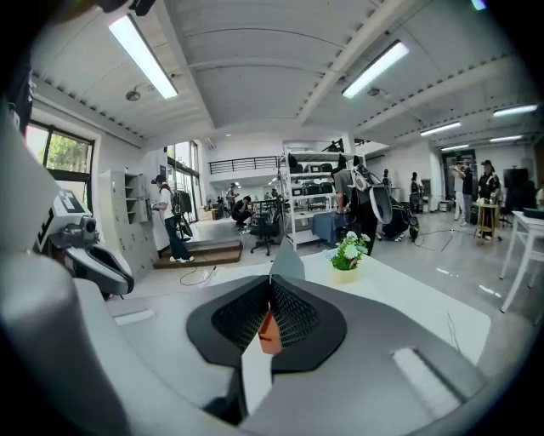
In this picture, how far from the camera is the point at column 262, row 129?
2.55 m
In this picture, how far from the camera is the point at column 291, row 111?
2.33 m
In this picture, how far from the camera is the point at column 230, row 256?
2.23 m
